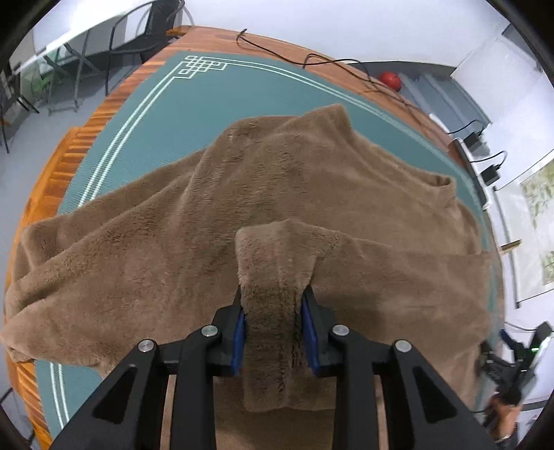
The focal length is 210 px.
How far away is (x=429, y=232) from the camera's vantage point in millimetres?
211

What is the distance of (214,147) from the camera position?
15.5cm

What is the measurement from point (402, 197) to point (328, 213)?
0.11 meters

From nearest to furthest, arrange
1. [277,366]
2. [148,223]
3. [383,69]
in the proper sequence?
1. [277,366]
2. [148,223]
3. [383,69]

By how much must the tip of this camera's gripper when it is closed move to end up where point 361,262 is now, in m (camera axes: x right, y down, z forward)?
(0.065, -0.016, 0.016)

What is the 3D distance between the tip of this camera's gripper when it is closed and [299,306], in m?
0.03

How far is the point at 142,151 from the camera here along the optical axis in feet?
0.53

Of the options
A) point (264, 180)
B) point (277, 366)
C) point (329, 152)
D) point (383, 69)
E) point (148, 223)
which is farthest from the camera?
point (383, 69)

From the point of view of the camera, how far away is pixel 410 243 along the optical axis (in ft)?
0.63

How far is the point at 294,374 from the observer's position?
0.10 metres

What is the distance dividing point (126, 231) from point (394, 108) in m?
0.53

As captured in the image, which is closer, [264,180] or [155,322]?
[155,322]

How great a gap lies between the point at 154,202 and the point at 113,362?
0.364 ft

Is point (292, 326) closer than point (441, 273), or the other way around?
point (292, 326)

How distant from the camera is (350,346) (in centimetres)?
6.6

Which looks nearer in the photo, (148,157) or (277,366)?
(277,366)

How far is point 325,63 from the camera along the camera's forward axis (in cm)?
34.8

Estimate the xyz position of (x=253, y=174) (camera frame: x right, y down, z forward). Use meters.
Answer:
(-0.014, -0.046, 0.154)

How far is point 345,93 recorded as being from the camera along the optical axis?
0.982 feet

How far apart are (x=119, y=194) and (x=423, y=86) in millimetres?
2301

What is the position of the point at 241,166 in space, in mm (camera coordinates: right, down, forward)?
(-23, -54, 155)

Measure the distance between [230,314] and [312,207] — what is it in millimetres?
108

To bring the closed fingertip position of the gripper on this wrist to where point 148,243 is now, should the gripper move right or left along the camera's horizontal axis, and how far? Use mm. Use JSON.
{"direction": "left", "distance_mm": 81}

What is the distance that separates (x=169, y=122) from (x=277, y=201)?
14.8 centimetres

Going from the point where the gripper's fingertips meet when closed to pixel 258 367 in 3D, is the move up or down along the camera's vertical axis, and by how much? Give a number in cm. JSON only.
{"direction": "down", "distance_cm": 3.4}

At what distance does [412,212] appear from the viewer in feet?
0.69

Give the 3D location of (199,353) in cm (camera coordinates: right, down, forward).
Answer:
(-2.5, 4.0, 6.2)
